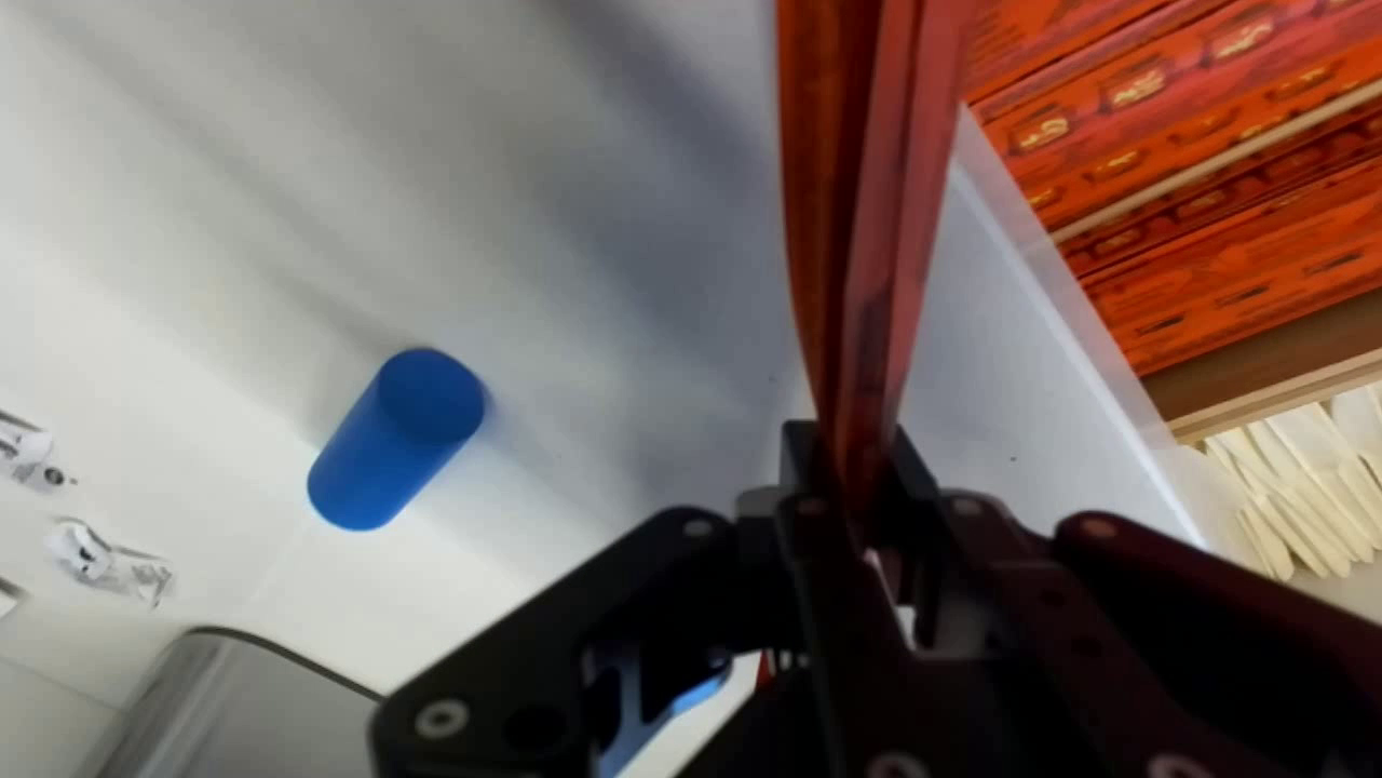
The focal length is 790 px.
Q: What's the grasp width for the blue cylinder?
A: 2.7 cm or so.
